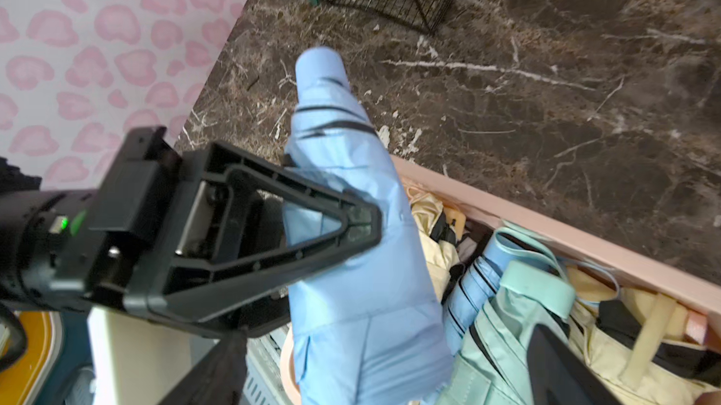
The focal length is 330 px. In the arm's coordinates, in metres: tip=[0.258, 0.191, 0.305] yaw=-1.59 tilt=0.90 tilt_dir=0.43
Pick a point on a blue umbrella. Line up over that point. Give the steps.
Blue umbrella: pixel (368, 330)
Where the gripper would land: (427, 336)
Error right in the picture ≈ -0.019 m
Error up in the picture ≈ 0.003 m
Picture right, in the arm's axes = (cos(yaw), sin(yaw)) = (cos(-1.59), sin(-1.59)) = (-0.019, -1.000)
Picture up, in the arm's axes = (-sin(yaw), cos(yaw)) = (1.000, -0.019)
Move = error right × picture right + error up × picture up = -0.019 × (-0.019, -1.000) + 0.003 × (1.000, -0.019) = (0.003, 0.019) m
Goal = tip + move = (0.258, 0.191) + (0.003, 0.019) = (0.261, 0.210) m
Distance to move = √(0.003² + 0.019²) = 0.019 m
Lined up before the move (within 0.02 m)? 0.019 < 0.02, so yes
